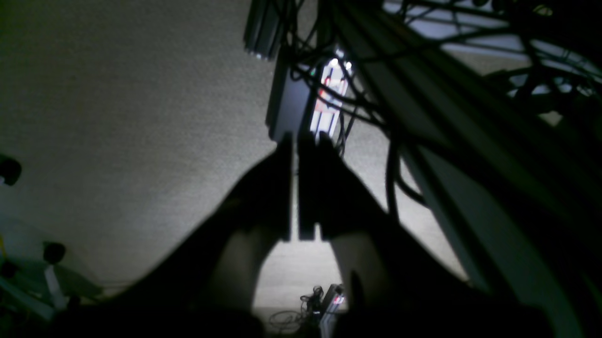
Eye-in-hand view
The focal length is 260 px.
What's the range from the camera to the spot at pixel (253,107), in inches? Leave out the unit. 26.2
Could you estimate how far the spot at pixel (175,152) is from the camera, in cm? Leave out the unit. 74.0
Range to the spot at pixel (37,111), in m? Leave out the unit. 0.659
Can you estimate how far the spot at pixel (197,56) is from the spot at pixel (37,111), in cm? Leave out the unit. 47.4
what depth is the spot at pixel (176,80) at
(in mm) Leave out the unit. 619
